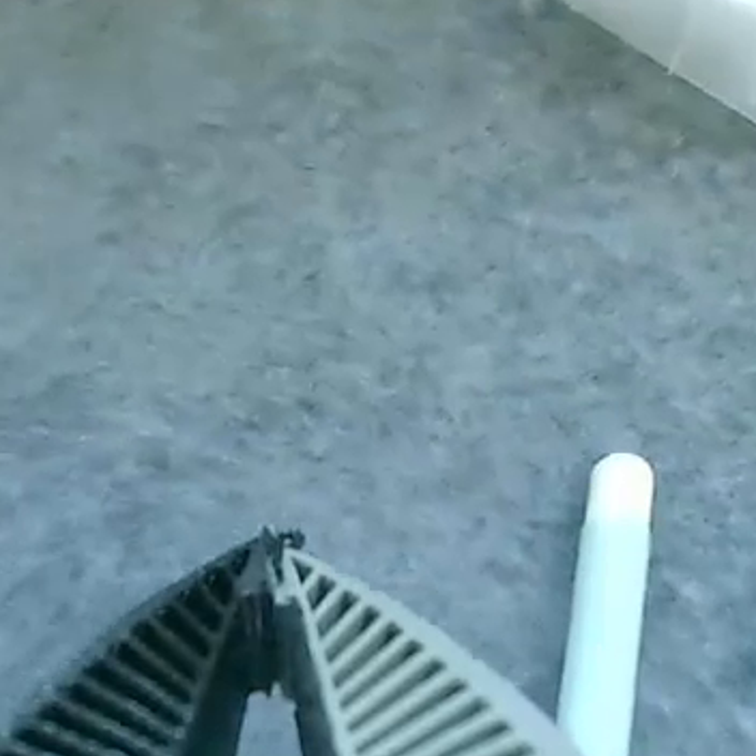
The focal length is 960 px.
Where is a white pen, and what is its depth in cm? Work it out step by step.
Position in the image: (606, 591)
Edges: (571, 615), (640, 623)
Size in pixels = √((640 − 571)² + (623 − 615)²) = 69 px
Real size ≈ 1.2 cm
Distance from the camera = focal length × real size ÷ size in pixels = 960 × 1.2 ÷ 69 = 16.7 cm
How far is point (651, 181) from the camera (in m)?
0.223
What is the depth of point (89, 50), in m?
0.299
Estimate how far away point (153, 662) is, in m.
0.104
